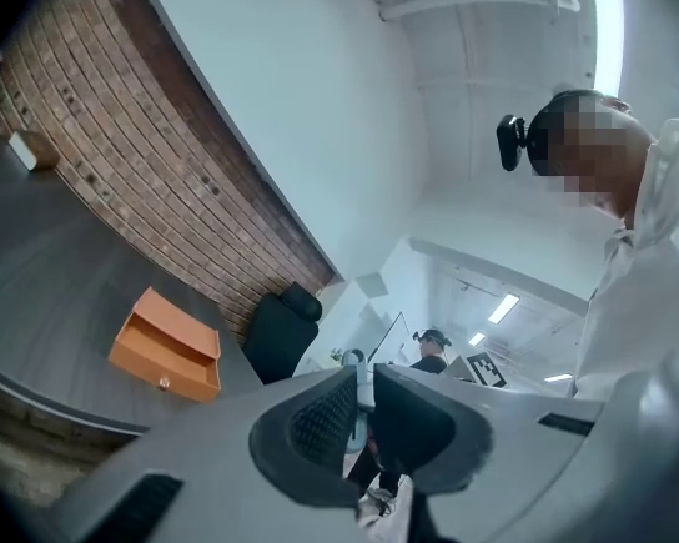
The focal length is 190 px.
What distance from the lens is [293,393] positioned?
7.4cm

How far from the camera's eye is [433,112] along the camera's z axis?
1.381m

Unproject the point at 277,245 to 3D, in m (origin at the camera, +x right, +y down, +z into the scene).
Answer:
(-0.381, -0.161, 1.140)

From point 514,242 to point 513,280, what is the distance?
31.3cm

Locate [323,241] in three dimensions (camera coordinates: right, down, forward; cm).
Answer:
(-10.4, -19.7, 123.0)

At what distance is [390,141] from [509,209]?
4.184 feet

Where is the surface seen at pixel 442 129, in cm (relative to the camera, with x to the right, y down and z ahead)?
(99.9, -145.1, 146.4)

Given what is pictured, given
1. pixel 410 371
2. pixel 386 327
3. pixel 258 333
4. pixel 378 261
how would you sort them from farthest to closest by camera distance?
pixel 386 327
pixel 378 261
pixel 258 333
pixel 410 371

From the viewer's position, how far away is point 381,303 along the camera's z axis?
2.218m

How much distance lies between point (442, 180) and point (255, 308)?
2.331m

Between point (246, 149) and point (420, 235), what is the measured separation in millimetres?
1494

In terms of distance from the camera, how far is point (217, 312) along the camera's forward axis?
86.1cm

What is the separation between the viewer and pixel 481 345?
4.457 m

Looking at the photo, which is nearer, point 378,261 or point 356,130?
point 356,130

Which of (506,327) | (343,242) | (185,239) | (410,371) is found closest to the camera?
(410,371)

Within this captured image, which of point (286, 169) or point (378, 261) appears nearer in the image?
point (286, 169)

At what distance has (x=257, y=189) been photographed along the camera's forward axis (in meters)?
0.929

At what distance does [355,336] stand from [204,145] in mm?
2115

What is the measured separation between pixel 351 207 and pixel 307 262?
0.503 m

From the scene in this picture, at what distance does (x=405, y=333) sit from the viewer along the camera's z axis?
110.90 inches

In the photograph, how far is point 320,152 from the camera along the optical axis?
957 millimetres

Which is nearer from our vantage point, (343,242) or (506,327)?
(343,242)

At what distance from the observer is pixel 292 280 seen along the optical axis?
132.0cm
